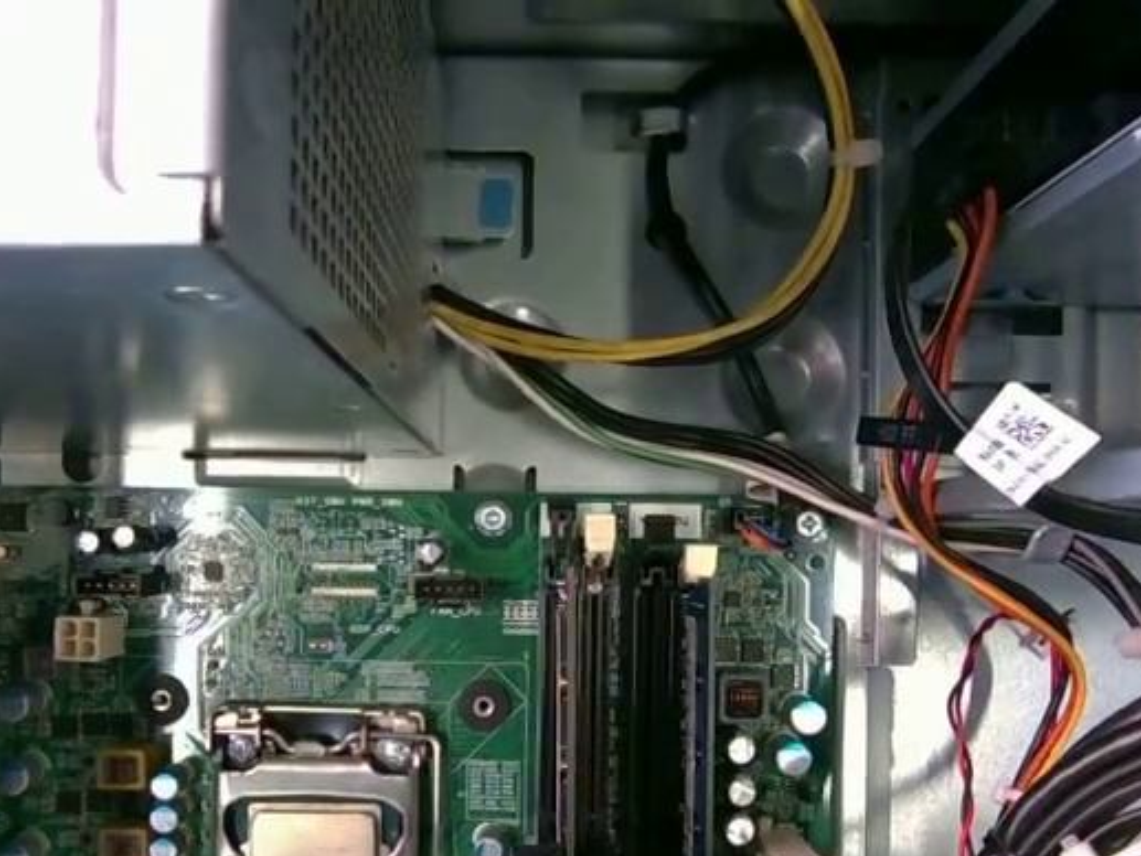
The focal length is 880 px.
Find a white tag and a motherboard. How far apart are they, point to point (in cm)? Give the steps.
White tag: pixel (1022, 442), depth ~ 12.1 cm
Motherboard: pixel (160, 749), depth ~ 20.0 cm
Difference in the image plane ~ 16.5 cm
Depth difference = 20.0 - 12.1 = 7.9 cm
Straight-line distance = sqrt(difference in the image plane**2 + depth difference**2) = sqrt(16.5**2 + 7.9**2) = 18.3 cm
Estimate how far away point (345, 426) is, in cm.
15.8
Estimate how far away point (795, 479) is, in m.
0.193
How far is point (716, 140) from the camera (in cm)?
21.1
